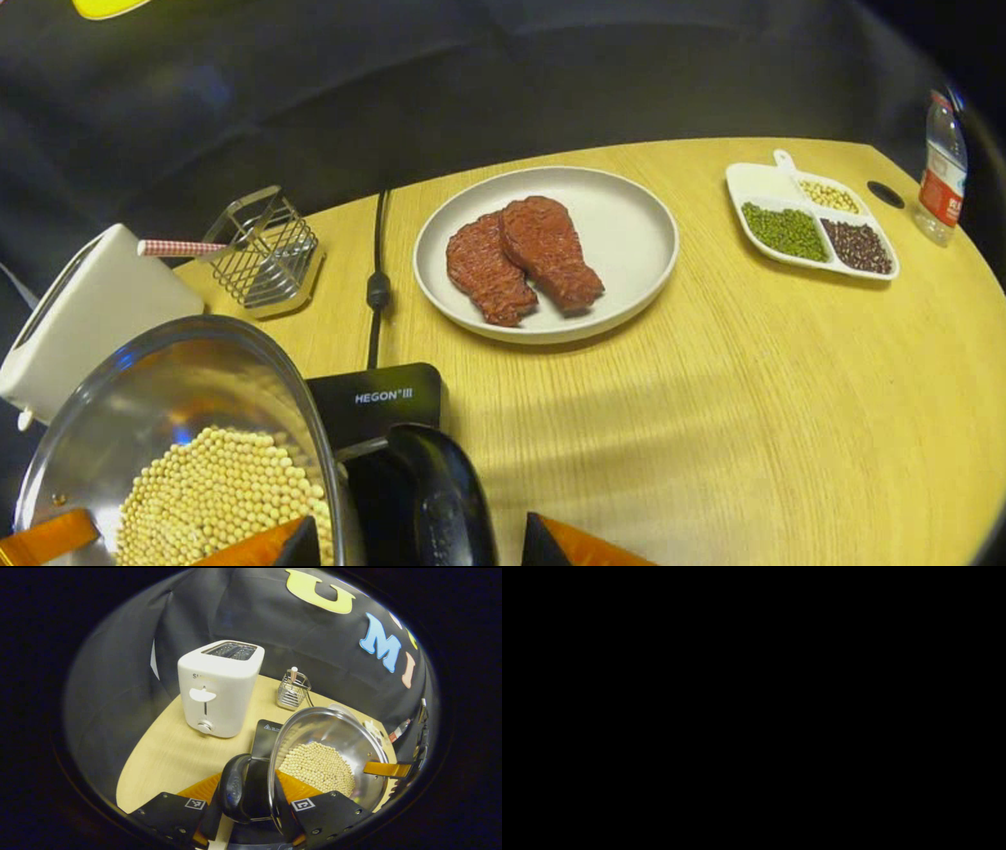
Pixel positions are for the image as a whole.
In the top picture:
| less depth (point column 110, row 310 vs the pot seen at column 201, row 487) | The pot seen at column 201, row 487 |
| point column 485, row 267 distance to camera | 0.32 meters |
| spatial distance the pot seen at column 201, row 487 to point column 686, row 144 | 0.60 meters |
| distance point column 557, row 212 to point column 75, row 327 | 0.43 meters |
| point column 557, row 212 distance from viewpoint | 0.35 meters |
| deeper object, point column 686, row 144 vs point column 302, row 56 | Point column 686, row 144 |
